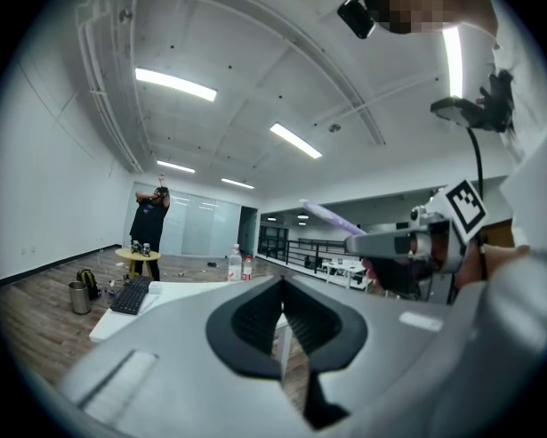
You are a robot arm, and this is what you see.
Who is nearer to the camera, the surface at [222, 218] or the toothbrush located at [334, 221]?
The toothbrush located at [334, 221] sits closer.

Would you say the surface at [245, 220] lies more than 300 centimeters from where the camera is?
yep

